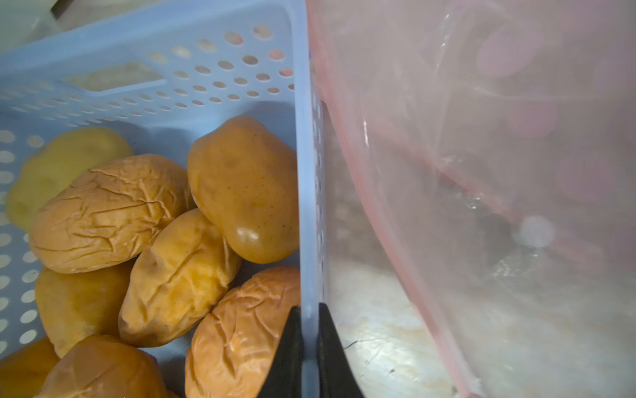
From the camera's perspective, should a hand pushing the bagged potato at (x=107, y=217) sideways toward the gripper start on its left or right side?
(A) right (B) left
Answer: (B)
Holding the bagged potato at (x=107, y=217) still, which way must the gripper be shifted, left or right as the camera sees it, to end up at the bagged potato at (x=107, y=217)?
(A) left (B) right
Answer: (A)
